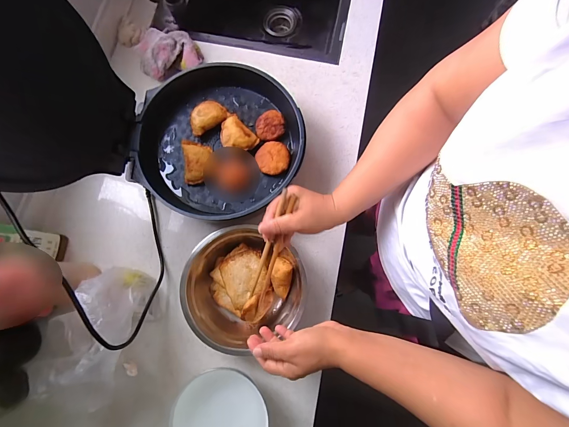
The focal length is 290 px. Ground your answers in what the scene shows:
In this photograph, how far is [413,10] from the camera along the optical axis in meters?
1.766

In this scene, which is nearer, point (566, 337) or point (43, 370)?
point (566, 337)

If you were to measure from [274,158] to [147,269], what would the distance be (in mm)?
331

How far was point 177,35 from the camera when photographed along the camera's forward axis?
659 millimetres

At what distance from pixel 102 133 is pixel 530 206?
57.6 centimetres

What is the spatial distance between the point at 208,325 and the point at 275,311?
0.121 metres

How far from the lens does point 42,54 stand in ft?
1.407

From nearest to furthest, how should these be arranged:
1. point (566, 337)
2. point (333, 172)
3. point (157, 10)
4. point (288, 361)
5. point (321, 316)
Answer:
point (566, 337)
point (288, 361)
point (321, 316)
point (333, 172)
point (157, 10)

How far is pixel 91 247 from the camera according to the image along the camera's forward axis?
1.966 feet

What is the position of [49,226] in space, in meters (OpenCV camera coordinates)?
(-0.486, 0.027, 0.594)

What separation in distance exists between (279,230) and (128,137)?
0.341 meters

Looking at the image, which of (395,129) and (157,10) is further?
(157,10)

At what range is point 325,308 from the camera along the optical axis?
0.556 meters

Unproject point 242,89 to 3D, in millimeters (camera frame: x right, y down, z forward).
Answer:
(-87, -259, 599)

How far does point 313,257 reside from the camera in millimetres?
568

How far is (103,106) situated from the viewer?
49.8 cm

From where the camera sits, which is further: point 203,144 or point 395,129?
point 203,144

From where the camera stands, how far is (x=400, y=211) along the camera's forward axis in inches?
15.60

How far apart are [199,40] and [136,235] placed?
19.09 inches

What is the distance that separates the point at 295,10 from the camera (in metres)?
0.940

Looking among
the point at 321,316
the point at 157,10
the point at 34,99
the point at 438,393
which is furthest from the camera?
the point at 157,10

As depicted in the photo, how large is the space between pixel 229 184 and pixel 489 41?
0.421 meters

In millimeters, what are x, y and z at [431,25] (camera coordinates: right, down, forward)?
(937, -1194, 1830)
